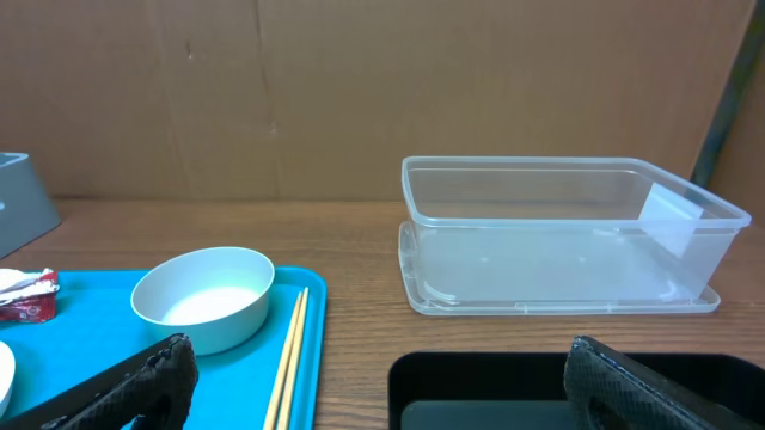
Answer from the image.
Q1. How far must the end effector travel sideways and vertically to aim directly at the black tray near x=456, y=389, in cm? A rough figure will do. Leave out the unit. Count left and up as positive.
A1. -6, -17

Q2. Exercise: find the lateral displacement from the fingertips to the white bowl near x=200, y=296. (in cm) A rough figure will do. Leave out the unit. Count left as positive.
A2. 18

Q3. Given the gripper's current pointing direction, how far ahead of the fingertips is the white bowl near x=200, y=296, in cm? A rough figure will do. Leave out the unit.
A3. 25

Q4. remaining end effector advance to the black tray, in cm? A rough figure will do. Leave out the unit.
A4. 14

